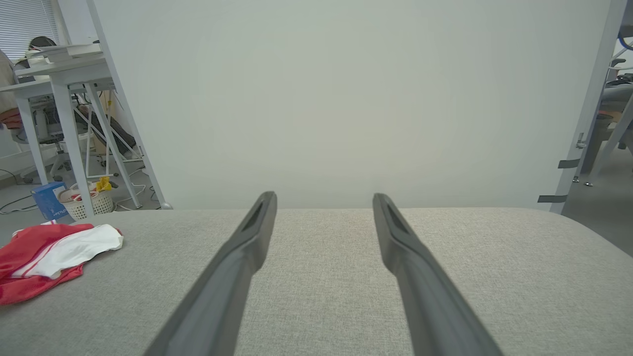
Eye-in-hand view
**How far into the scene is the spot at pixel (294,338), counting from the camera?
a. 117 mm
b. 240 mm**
b.

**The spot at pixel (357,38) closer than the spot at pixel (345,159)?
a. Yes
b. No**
a.

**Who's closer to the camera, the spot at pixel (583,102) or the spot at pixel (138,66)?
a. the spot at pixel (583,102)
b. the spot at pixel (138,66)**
a.

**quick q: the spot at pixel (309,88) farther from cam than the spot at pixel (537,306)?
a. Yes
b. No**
a.

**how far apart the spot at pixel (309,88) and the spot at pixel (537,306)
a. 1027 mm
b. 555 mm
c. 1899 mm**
b.

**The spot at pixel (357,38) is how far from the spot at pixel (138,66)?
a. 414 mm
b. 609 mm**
b.

